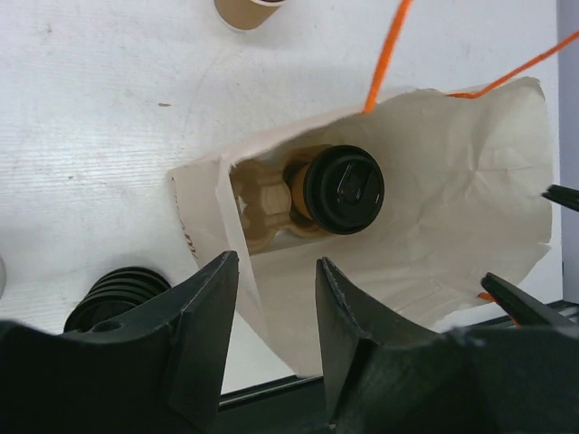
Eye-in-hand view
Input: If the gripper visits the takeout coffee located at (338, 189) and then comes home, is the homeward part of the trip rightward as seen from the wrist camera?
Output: no
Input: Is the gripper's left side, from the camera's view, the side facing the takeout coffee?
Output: no
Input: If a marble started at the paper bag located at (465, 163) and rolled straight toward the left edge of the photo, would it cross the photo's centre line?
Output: yes
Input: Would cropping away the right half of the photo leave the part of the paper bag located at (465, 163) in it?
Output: no
